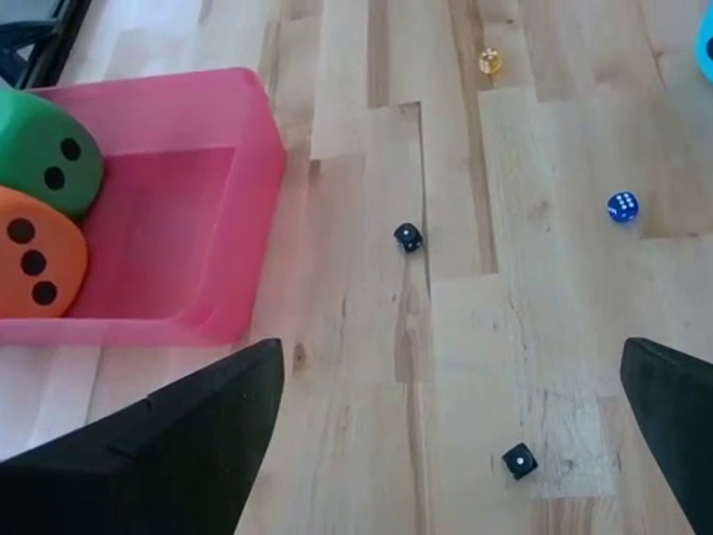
To drag the bright green die @ 11,141 away from the centre of the photo, which way should it be pulled, left or right? -> left
If a right-to-left scan line sweeps across the photo, does it pass the gripper before or after the orange die @ 11,250? -> before
If the camera pans right, does the bright green die @ 11,141 leave the frame later or earlier than whatever is at the centre right now? -> earlier
If the gripper slid straight sideways into the orange die @ 11,250, which side of the orange die @ 11,250, as the camera sees it, would take the hit, right or left? -> right
